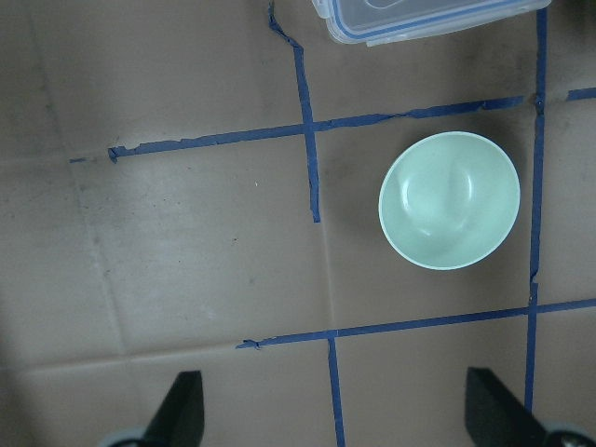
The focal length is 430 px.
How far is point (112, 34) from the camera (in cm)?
41.2
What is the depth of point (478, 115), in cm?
44.1
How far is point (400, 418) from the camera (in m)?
0.538
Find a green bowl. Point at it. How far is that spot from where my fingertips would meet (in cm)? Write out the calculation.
Where the fingertips would meet: pixel (332, 382), depth ~ 16.0 cm
Green bowl: pixel (450, 191), depth ~ 45.8 cm
Forward = object depth - fingertip depth = 45.8 - 16.0 = 29.8 cm
Right of the fingertips ~ 14.5 cm
Down from the fingertips ~ -9.1 cm
Distance = sqrt(forward**2 + right**2 + down**2) = sqrt(29.8**2 + 14.5**2 + (-9.1)**2) = 34.4 cm
